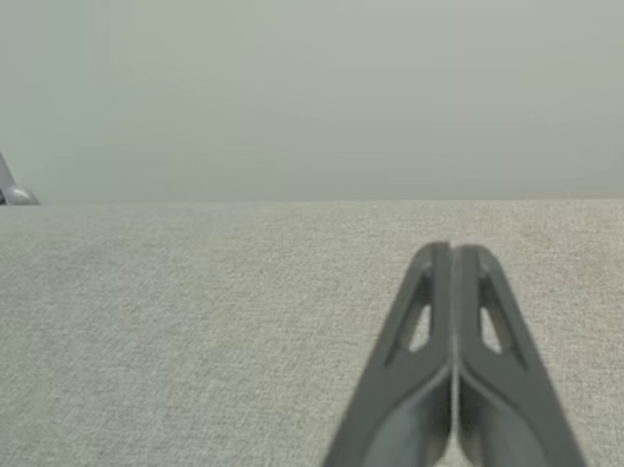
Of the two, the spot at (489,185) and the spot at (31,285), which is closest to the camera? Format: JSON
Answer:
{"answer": "spot at (31,285)"}
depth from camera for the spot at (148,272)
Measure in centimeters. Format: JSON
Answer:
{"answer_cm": 44.0}
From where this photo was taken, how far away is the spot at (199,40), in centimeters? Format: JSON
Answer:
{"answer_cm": 71.3}
